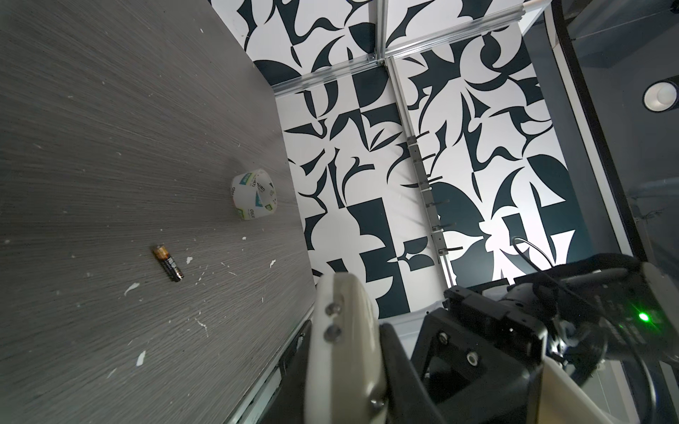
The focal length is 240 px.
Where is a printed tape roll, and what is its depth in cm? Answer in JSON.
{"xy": [253, 192], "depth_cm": 42.6}
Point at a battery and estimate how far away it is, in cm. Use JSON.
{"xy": [161, 253], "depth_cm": 25.6}
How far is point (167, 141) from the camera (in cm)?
31.0
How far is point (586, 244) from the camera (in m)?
0.779
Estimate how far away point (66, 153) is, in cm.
19.9
